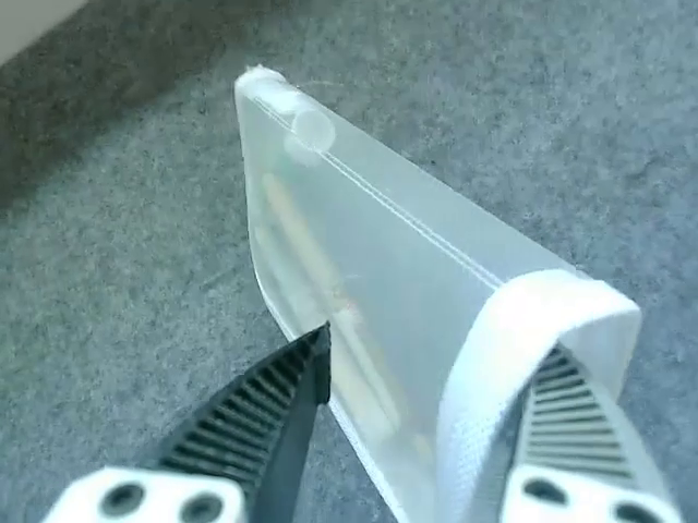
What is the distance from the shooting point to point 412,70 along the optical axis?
0.32 m

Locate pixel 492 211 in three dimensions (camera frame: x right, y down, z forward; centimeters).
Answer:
(8.5, -2.9, 29.4)

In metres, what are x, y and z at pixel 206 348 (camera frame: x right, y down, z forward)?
(-0.088, 0.054, 0.305)

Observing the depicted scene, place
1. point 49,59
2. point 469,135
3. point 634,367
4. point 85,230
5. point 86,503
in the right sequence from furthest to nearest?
point 49,59
point 85,230
point 469,135
point 634,367
point 86,503

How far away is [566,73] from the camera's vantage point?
0.30 metres

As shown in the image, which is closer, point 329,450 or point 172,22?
point 329,450

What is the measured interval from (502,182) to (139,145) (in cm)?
24.3

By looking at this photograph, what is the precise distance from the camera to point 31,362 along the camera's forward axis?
32.1 cm

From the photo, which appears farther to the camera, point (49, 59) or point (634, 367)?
point (49, 59)

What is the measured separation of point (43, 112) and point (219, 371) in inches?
9.14

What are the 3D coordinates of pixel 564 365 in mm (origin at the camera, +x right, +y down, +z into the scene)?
(42, 20, 96)

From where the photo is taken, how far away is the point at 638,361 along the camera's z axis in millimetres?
267

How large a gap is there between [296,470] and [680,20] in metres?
0.35

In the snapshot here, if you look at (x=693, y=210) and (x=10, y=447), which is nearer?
(x=693, y=210)

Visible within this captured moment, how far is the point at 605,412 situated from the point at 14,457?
0.35 m

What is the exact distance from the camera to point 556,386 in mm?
91

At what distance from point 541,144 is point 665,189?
2.87 inches

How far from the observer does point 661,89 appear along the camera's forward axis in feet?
0.96

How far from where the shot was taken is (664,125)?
0.29 meters

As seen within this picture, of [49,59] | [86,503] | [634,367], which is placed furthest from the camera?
[49,59]

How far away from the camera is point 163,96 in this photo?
345mm

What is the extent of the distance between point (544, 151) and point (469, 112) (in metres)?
0.05

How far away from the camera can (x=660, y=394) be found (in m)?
0.26
